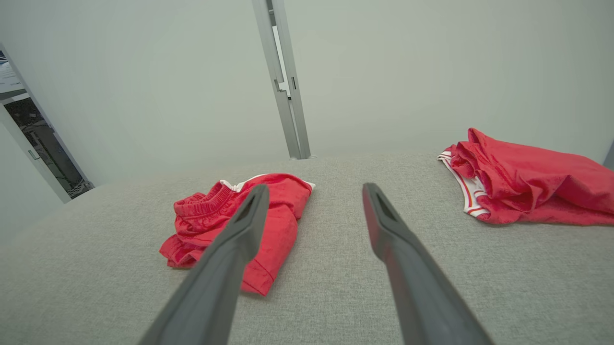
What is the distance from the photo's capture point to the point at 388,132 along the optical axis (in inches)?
29.22

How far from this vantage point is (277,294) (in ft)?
0.770

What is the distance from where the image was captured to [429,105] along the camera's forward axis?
685 mm

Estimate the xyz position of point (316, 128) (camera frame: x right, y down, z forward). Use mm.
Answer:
(30, -143, 773)

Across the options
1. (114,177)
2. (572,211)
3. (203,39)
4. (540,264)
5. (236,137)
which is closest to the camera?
(540,264)

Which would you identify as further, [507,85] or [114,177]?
[114,177]

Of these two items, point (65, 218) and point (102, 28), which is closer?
point (65, 218)

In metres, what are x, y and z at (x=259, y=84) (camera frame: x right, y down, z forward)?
(-0.149, -0.272, 0.730)

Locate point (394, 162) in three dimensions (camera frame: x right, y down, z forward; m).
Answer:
(0.156, -0.017, 0.428)

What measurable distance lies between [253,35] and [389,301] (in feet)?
2.344

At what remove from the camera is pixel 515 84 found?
2.042 ft

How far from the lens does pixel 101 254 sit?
33.2cm

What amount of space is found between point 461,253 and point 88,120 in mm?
1244

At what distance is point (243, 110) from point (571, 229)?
2.551 feet

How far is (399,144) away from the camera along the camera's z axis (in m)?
0.755

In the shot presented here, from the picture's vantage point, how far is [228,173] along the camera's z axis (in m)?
0.503

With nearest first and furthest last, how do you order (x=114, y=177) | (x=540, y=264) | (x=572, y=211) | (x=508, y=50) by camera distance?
(x=540, y=264), (x=572, y=211), (x=508, y=50), (x=114, y=177)

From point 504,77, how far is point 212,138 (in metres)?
0.911

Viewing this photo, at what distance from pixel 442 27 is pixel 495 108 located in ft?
0.907

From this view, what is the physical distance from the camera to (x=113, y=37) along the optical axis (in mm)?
723

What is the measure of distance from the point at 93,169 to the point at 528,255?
142.1cm

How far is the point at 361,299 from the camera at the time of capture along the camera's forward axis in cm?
21.7

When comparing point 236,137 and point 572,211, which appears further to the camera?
point 236,137
